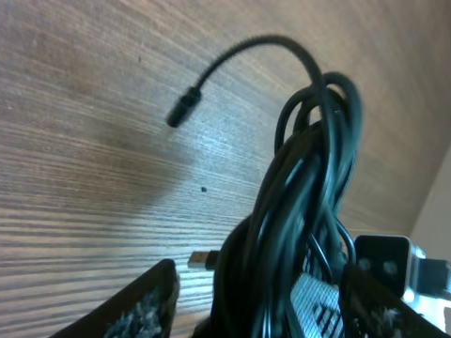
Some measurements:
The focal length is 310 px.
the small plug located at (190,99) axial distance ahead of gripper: 0.145 metres
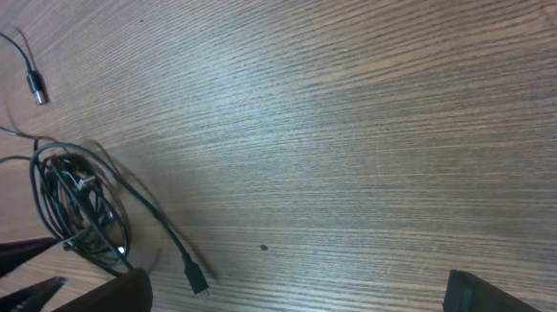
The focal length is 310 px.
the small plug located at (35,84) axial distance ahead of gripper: 0.248 metres
